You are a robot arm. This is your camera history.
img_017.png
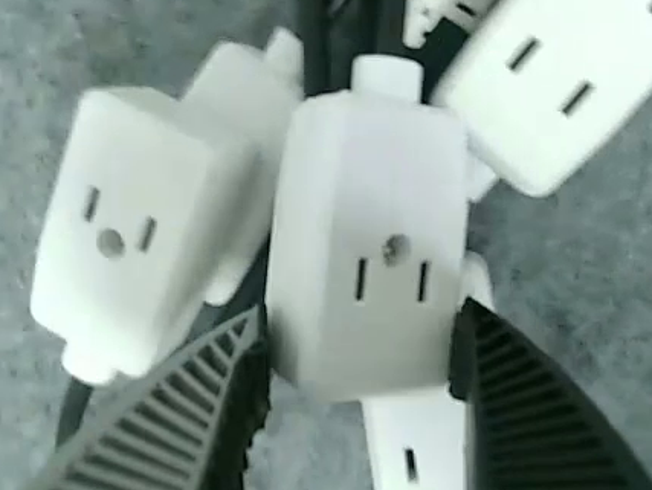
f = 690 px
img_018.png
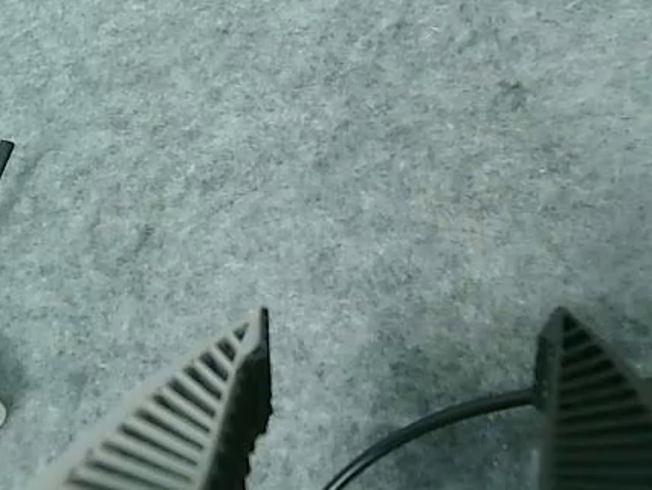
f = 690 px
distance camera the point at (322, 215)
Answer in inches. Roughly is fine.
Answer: About 8 inches.
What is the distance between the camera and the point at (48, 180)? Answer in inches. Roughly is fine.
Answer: About 10 inches.
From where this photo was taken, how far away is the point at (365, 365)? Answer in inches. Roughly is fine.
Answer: About 7 inches.
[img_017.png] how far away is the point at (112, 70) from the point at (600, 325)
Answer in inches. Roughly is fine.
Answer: About 5 inches.
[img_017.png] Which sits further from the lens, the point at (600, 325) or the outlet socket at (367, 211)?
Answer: The point at (600, 325).
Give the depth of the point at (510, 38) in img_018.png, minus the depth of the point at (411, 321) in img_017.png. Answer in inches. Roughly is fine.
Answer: 4 inches.
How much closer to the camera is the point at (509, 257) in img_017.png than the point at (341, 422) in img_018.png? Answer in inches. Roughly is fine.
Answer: 1 inch.
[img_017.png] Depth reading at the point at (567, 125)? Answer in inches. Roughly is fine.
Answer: About 5 inches.
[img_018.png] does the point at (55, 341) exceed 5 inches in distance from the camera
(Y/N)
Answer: Y.
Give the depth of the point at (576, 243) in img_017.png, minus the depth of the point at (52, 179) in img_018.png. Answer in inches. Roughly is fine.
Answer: -4 inches.
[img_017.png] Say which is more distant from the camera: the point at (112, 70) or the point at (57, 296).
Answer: The point at (112, 70).
